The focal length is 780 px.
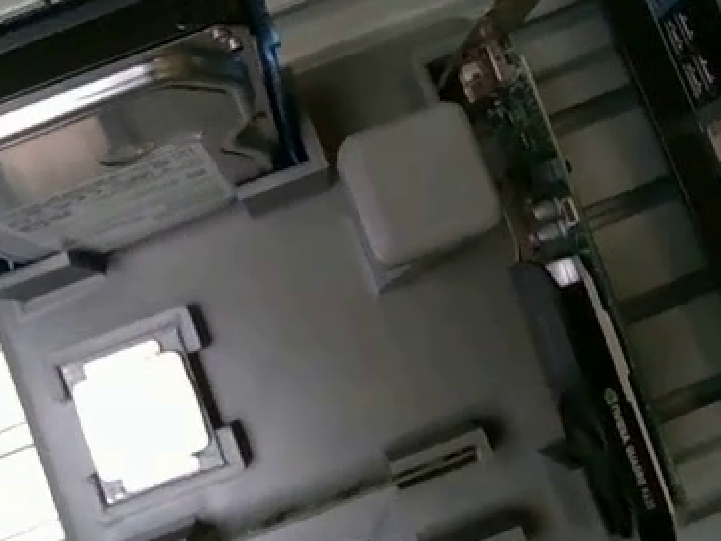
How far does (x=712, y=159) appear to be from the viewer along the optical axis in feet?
0.982

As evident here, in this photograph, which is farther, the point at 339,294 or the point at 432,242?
the point at 339,294

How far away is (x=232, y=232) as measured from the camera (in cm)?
29.7

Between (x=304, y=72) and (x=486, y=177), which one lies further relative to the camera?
(x=304, y=72)

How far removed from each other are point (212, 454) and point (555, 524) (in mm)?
130

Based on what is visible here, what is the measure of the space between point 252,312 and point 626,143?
16.3 centimetres

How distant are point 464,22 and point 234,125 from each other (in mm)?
150

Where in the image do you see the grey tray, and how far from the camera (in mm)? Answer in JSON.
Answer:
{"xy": [313, 379], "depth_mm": 294}

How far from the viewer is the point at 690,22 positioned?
0.928 feet

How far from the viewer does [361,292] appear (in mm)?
297

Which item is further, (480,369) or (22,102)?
(480,369)

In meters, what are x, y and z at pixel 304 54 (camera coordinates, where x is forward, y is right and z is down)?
(0.316, -0.023, -0.088)

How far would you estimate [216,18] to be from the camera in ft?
0.503

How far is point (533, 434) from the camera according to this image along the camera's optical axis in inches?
11.64

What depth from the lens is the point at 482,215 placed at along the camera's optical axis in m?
0.162

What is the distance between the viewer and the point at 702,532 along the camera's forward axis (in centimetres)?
30.7

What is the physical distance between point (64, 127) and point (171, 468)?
0.155 metres

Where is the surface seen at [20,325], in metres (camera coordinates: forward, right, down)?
(0.292, -0.131, 0.021)
